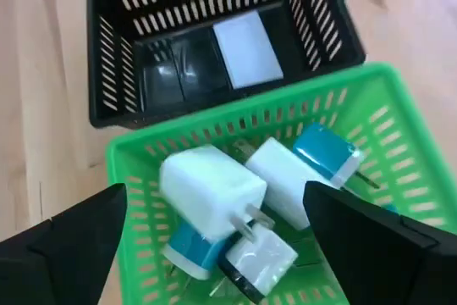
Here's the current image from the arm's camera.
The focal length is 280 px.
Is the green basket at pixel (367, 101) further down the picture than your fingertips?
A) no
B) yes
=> A
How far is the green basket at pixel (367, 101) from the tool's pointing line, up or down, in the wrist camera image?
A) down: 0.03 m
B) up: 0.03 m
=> B
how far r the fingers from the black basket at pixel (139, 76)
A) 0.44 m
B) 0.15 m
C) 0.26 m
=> B
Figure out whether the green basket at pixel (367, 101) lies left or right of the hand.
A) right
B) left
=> A
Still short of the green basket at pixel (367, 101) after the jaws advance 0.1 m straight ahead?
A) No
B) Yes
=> A
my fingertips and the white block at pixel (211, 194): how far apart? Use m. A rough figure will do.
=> 0.04 m
